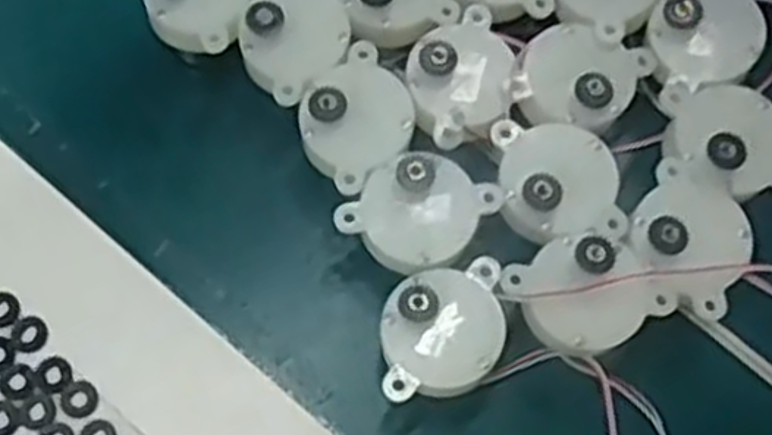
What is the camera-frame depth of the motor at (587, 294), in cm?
29.0
